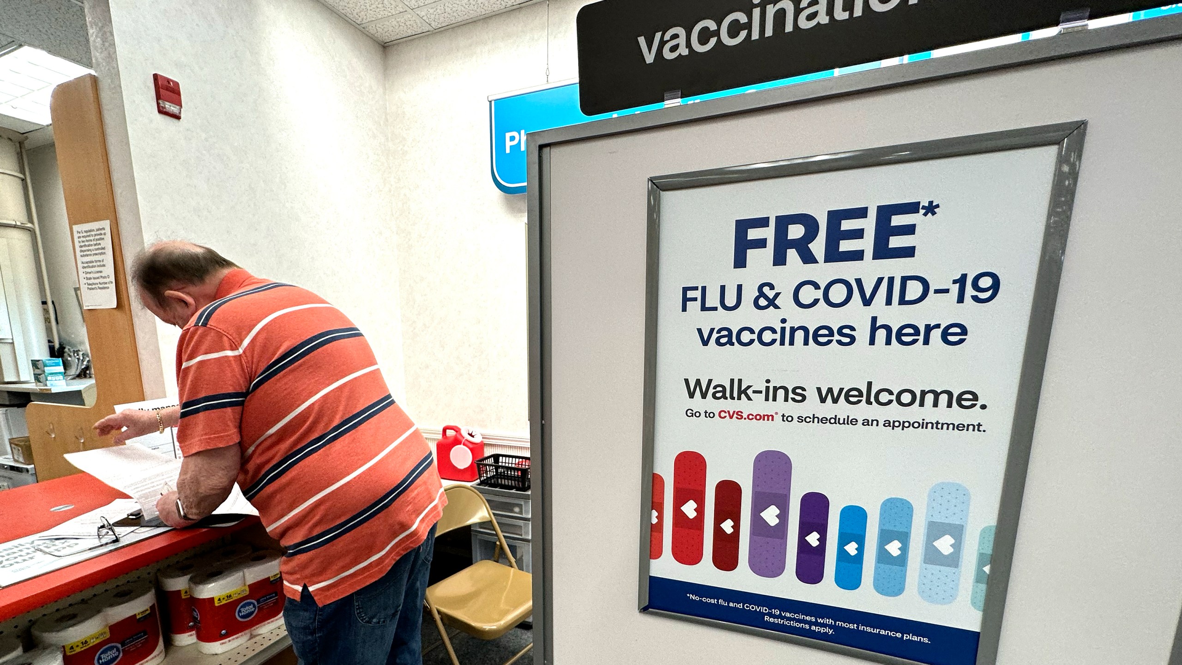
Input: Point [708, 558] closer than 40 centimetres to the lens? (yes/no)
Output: no
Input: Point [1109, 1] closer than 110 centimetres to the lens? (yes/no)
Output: yes
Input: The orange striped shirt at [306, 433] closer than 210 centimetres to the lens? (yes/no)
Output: yes
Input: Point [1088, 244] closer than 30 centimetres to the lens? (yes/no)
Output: no
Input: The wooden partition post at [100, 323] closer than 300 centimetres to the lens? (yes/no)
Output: yes
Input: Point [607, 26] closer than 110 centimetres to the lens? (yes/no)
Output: yes
